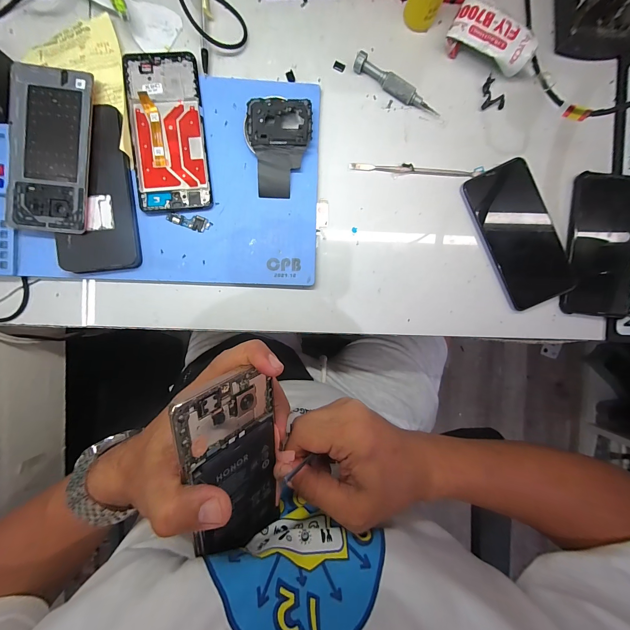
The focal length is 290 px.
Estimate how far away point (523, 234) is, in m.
0.33
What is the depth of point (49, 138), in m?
0.28
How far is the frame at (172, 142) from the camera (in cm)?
30.7
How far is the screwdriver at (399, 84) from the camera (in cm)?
32.1
